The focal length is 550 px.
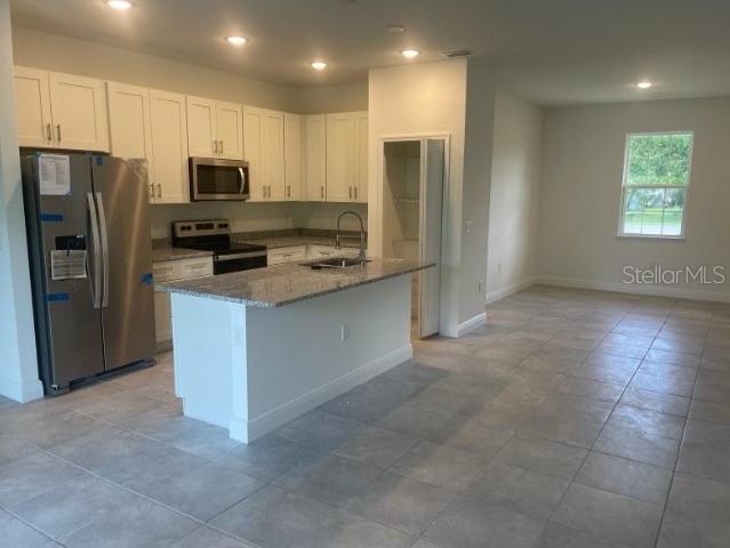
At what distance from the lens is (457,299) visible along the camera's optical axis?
5.43 meters

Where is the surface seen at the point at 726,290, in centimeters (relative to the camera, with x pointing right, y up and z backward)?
(479, -22, -729)

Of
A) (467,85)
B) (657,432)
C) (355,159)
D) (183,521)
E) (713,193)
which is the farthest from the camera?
(713,193)

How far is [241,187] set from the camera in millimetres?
5516

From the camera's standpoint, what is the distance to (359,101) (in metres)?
6.41

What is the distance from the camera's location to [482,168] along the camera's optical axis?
554cm

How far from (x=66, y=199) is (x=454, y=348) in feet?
11.1

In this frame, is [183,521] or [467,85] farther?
[467,85]

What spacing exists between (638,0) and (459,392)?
2784 mm

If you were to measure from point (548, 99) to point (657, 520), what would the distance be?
19.9 feet

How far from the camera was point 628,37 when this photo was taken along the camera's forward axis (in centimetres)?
418

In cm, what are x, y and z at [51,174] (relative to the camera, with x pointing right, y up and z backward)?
(-208, 66, -364)

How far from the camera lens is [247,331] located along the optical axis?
309 cm

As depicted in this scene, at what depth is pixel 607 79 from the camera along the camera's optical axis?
5.88 meters

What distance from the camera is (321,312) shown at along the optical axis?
3701mm

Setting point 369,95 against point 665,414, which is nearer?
point 665,414

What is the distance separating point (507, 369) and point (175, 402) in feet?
8.53

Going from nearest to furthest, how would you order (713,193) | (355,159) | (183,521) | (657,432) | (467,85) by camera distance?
(183,521) < (657,432) < (467,85) < (355,159) < (713,193)

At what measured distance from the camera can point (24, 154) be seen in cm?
409

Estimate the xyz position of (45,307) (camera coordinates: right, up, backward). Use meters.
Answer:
(-2.19, -0.23, -3.75)

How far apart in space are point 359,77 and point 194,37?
2080 mm

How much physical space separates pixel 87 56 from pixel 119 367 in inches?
102

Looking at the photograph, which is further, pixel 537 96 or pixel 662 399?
pixel 537 96
